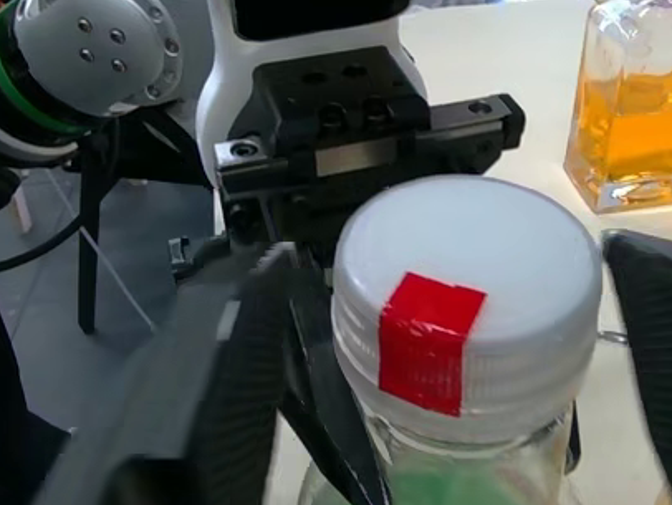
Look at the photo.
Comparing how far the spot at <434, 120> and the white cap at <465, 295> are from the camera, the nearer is the white cap at <465, 295>.
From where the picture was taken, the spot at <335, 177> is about 5.8 in away.
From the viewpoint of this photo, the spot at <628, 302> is 3.4 in away.
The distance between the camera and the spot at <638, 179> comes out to 14.7 in.
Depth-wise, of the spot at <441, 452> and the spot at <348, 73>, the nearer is the spot at <441, 452>.
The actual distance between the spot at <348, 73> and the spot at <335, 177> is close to 1.1 in.
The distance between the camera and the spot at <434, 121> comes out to 5.9 in.
